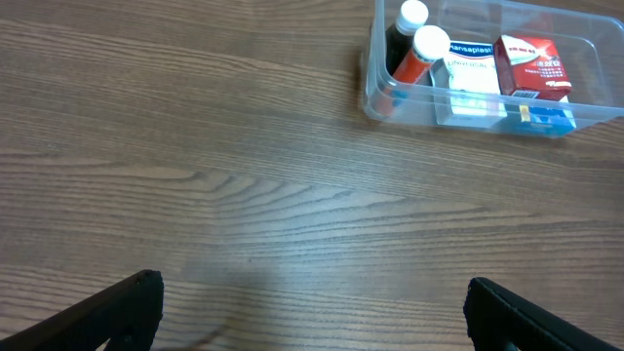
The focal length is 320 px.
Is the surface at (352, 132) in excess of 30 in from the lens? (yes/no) no
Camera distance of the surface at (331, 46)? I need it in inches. 17.2 in
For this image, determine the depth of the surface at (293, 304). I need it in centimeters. 34.2 cm
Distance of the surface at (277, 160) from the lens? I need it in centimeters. 38.3 cm
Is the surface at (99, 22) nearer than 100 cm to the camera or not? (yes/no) yes
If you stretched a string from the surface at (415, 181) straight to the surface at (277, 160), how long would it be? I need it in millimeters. 176 mm
